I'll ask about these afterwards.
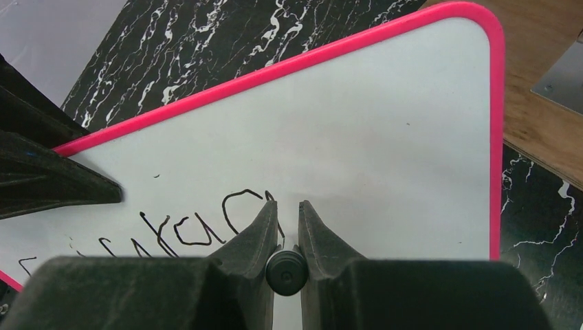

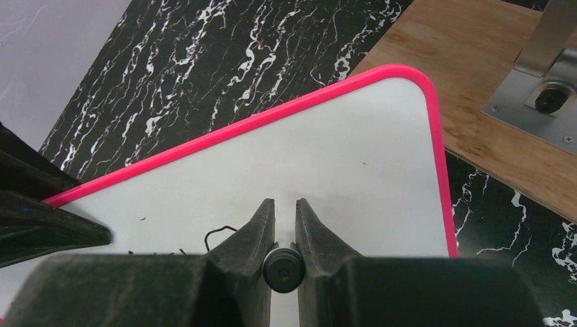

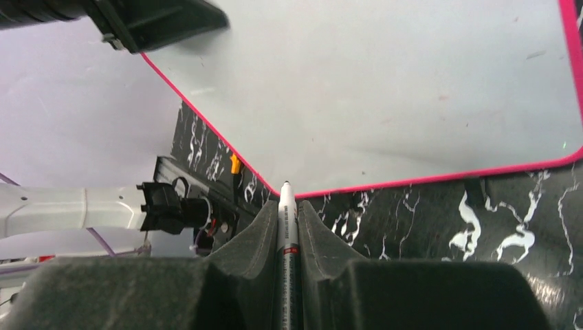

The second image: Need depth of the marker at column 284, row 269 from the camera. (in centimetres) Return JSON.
{"answer_cm": 9.5}
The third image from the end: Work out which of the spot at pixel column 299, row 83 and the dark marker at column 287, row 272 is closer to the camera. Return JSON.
{"answer": "dark marker at column 287, row 272"}
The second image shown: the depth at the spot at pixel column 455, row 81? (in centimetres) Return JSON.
{"answer_cm": 37.6}
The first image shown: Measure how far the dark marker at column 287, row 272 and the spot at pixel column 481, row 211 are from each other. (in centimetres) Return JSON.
{"answer_cm": 14.1}
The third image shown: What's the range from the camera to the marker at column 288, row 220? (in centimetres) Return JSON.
{"answer_cm": 12.2}
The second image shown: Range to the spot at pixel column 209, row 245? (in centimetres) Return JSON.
{"answer_cm": 19.7}
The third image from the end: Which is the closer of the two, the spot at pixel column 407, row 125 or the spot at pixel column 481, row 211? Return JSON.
{"answer": "spot at pixel column 407, row 125"}
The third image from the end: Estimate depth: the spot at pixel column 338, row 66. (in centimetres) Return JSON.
{"answer_cm": 13.7}
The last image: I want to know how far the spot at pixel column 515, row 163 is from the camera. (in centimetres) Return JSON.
{"answer_cm": 25.3}
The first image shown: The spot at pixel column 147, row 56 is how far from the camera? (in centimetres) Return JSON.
{"answer_cm": 56.5}
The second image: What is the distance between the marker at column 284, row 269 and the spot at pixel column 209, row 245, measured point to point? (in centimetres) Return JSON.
{"answer_cm": 11.7}
